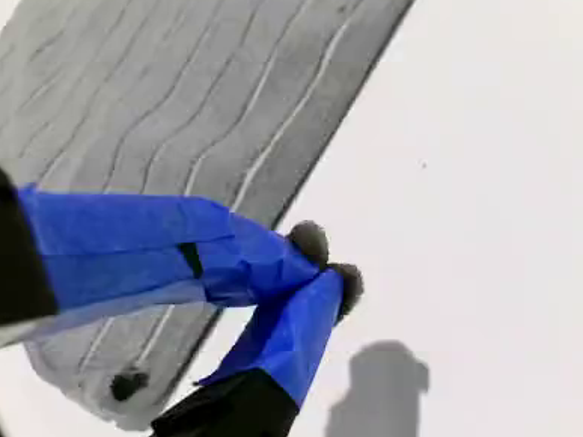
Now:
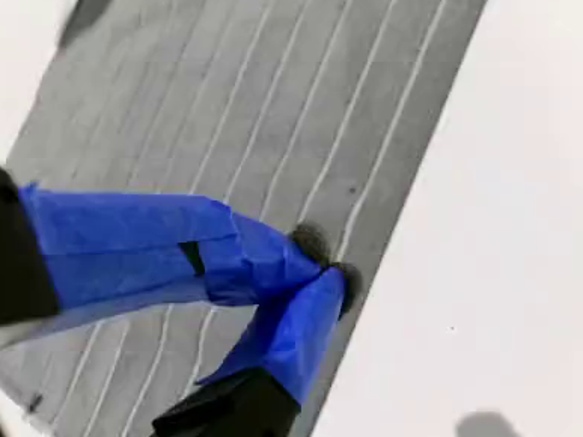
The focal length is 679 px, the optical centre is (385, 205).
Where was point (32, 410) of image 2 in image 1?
out of view
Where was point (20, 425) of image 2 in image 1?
out of view
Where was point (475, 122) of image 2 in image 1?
out of view
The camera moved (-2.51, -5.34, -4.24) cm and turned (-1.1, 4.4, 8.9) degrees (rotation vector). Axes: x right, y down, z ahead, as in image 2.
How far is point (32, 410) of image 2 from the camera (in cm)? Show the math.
Same point in image 1: out of view, so can't triangulate
Estimated depth ≈ 33.9 cm
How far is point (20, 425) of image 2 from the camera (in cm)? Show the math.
Same point in image 1: out of view, so can't triangulate
Estimated depth ≈ 34.1 cm
